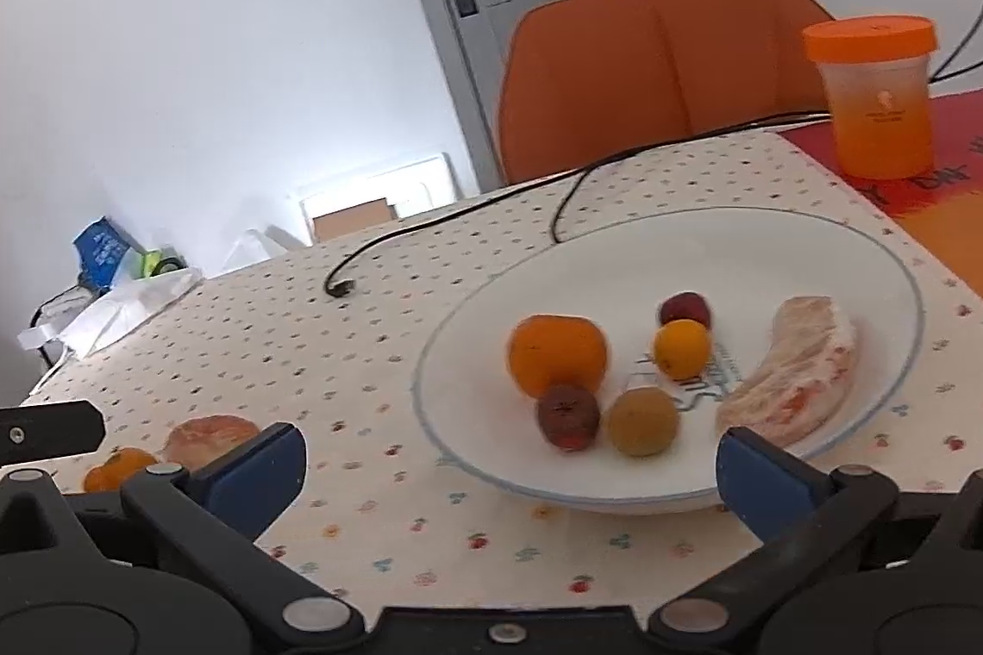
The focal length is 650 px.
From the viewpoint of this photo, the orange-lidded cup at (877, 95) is 37.4 centimeters away.
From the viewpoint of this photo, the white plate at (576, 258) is 34.0 centimeters away.
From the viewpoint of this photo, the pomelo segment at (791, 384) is 20.8 centimeters away.
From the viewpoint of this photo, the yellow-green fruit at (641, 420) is 22.3 centimeters away.
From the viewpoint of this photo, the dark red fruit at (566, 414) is 23.8 centimeters away.
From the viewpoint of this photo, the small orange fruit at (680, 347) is 25.7 centimeters away.
